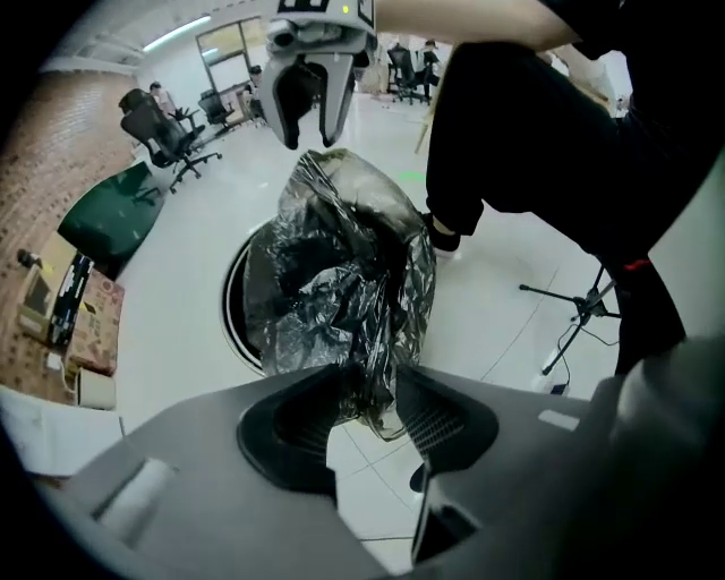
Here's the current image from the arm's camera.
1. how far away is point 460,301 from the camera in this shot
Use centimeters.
Its depth is about 46.9 centimetres.
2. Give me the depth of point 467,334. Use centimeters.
42.4 centimetres or so.
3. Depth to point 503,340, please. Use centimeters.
Point 503,340 sits about 40.6 centimetres away.
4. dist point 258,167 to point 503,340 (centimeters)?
That's roughly 169.4 centimetres.
